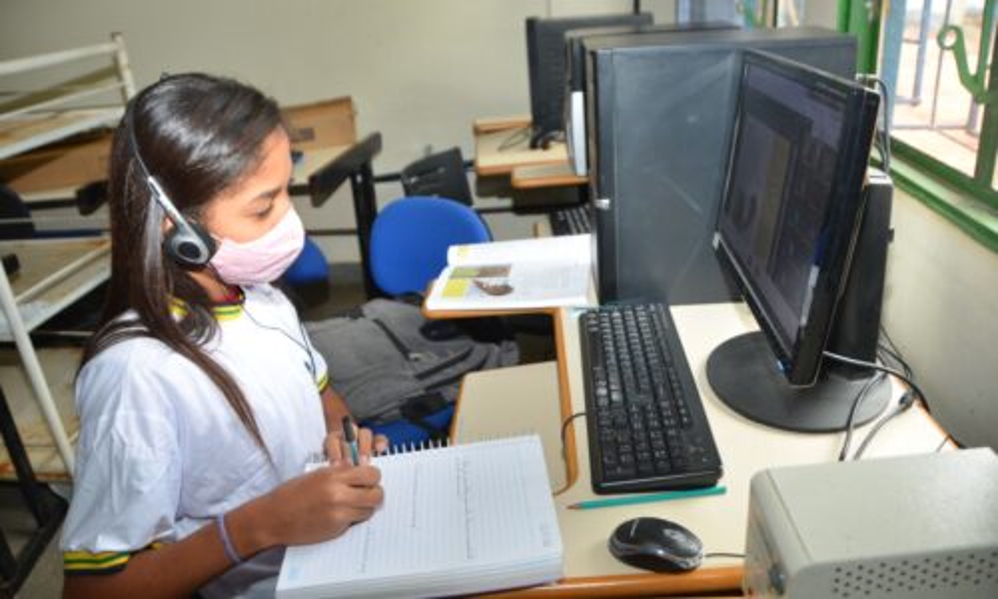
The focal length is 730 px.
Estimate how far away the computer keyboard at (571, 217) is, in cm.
209.3
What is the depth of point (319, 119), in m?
3.49
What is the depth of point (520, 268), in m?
1.57
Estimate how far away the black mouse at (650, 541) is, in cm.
77.2
